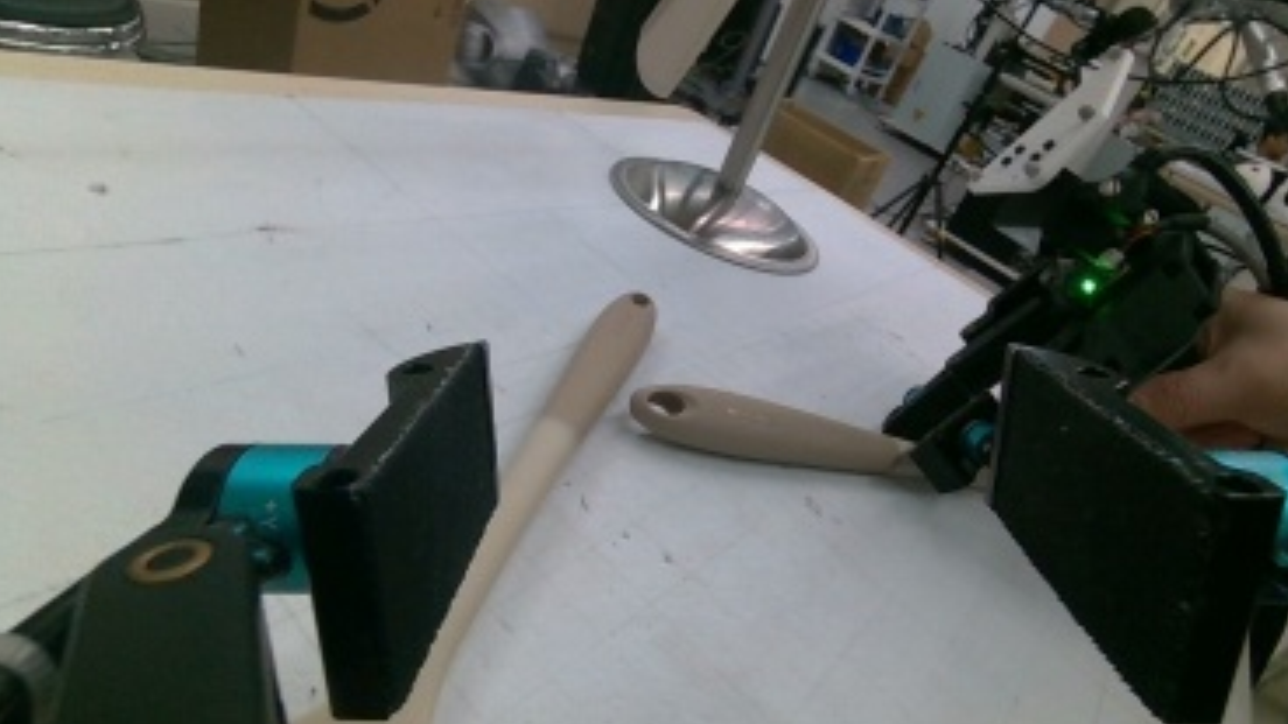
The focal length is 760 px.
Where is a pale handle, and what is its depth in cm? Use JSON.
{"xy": [712, 421], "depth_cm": 27.7}
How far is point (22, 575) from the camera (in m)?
0.16
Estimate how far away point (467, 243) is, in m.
0.34
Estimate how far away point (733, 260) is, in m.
0.45
